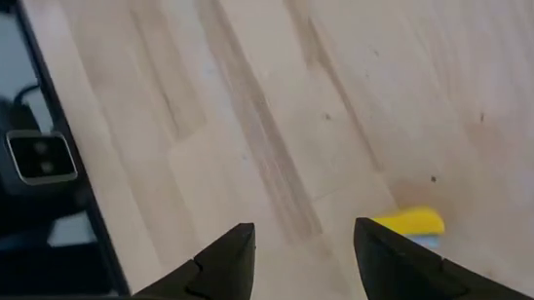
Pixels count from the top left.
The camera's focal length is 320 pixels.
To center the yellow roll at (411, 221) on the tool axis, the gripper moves 6.3 cm to the right and 2.5 cm down.
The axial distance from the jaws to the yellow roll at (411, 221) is 5.4 cm.
